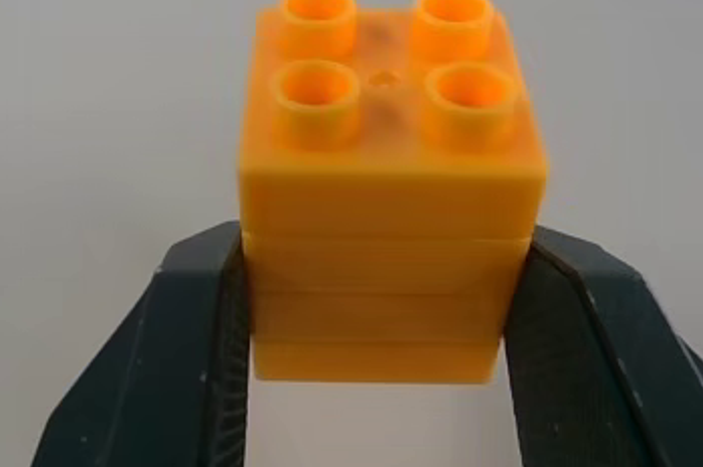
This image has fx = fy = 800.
Would the yellow-orange studded plastic block near (389, 188) go between two walls 3 inches apart? (yes/no)
Answer: yes
Range to the yellow-orange studded plastic block near (389, 188)? No need to be exact. Spell it out.
Answer: three inches
How long is the yellow-orange studded plastic block near (389, 188)? No need to be exact. Spell it out.
Answer: two inches
